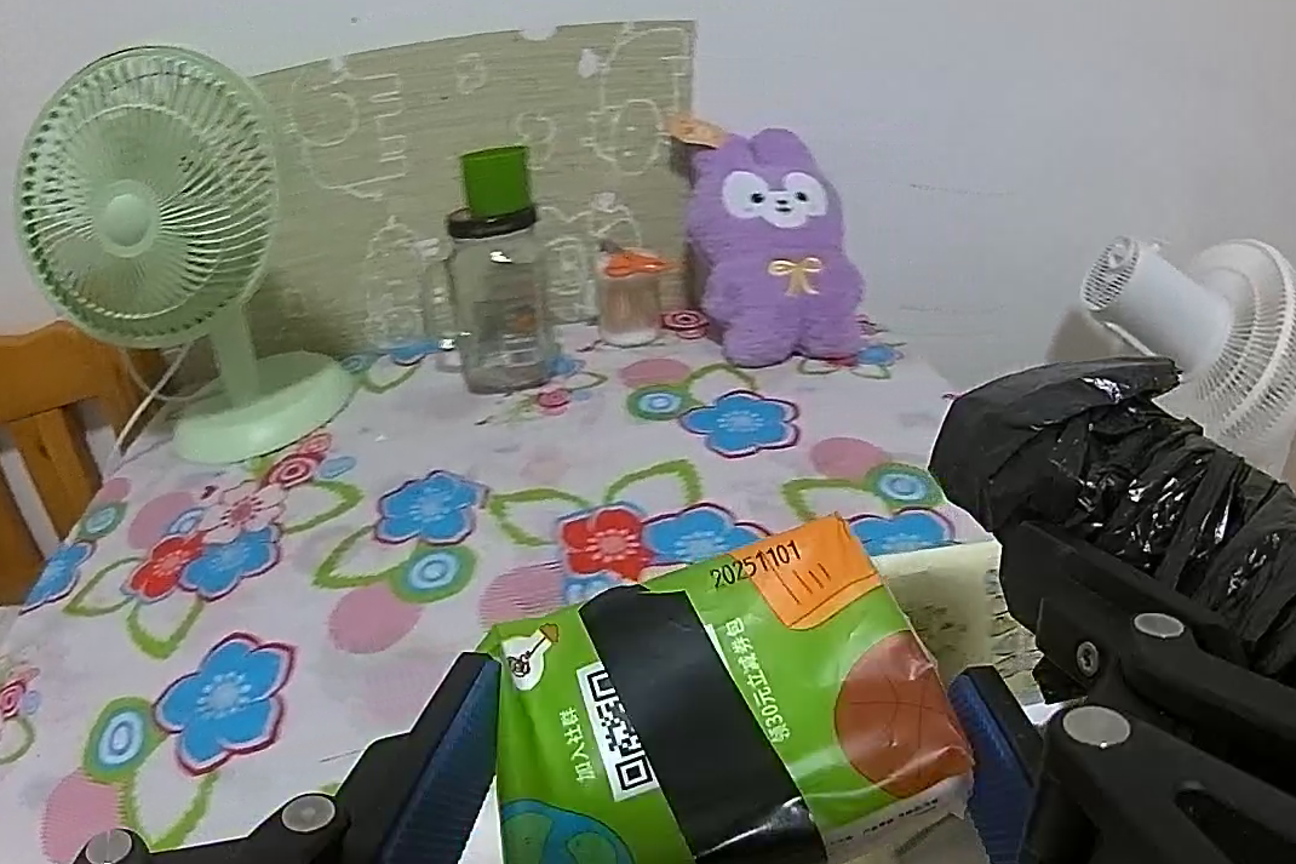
**A box must be placed so both the green fan and the purple plush toy are to its left in the image. Which one should it sit just beside, the purple plush toy or the green fan?**
the purple plush toy

**Would turning the camera to the right make the green fan drift toward the edge of the frame?**
yes

